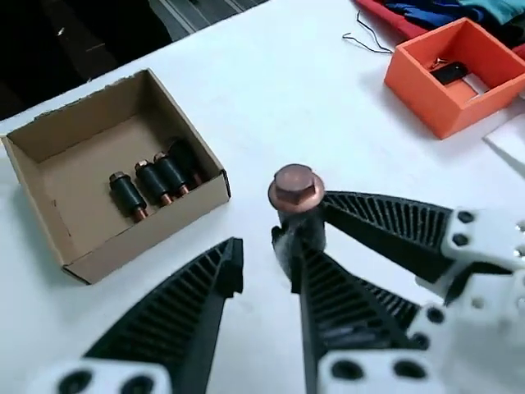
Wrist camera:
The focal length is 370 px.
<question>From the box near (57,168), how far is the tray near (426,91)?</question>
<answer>Roughly 40.1 cm.</answer>
